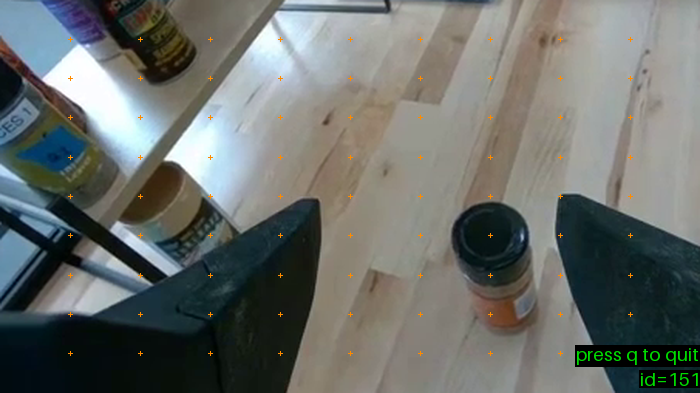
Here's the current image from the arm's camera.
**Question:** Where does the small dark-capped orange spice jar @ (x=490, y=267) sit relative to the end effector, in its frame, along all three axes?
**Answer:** right 4.7cm / down 11.0cm / forward 14.0cm

